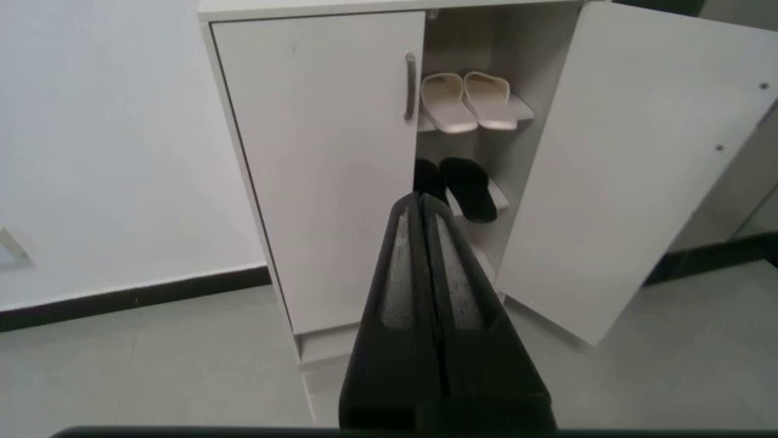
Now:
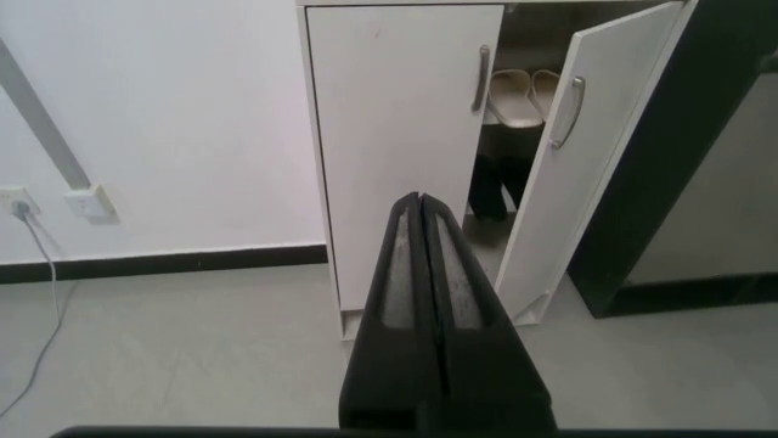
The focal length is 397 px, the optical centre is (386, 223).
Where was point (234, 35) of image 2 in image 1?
[143, 53]
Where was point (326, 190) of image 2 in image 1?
[260, 214]
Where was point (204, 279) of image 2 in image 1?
[143, 315]
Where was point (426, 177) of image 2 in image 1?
[366, 188]
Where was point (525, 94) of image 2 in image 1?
[459, 97]
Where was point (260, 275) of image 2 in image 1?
[205, 304]
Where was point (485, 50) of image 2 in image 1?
[411, 58]
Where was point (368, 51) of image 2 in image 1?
[287, 66]
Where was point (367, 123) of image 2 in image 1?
[296, 141]
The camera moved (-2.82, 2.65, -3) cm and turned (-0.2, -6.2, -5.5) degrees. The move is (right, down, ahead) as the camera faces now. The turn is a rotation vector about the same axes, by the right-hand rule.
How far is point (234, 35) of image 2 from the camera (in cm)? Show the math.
Match in image 1: (143, 53)
Lens distortion: small
With the camera's turn undone = (143, 53) rotated by (0.2, 6.2, 5.5) degrees = (214, 41)
Shift in x = 214 - 234 = -20 px
Pixels from centre = 214 - 386 = -172 px
Depth = (focal length * move right - pixels from centre * move ahead) / shift = (397 * (-2.82) - (-172) * (-3)) / (-20) = (-1119.54 - 516) / (-20) = -1635.54 / (-20) = 81.8 cm
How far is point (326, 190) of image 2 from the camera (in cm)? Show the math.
Match in image 1: (260, 214)
Lens distortion: small
With the camera's turn undone = (260, 214) rotated by (0.2, 6.2, 5.5) degrees = (307, 203)
Shift in x = 307 - 326 = -19 px
Pixels from centre = 307 - 386 = -79 px
Depth = (focal length * move right - pixels from centre * move ahead) / shift = (397 * (-2.82) - (-79) * (-3)) / (-19) = (-1119.54 - 237) / (-19) = -1356.54 / (-19) = 71.4 cm
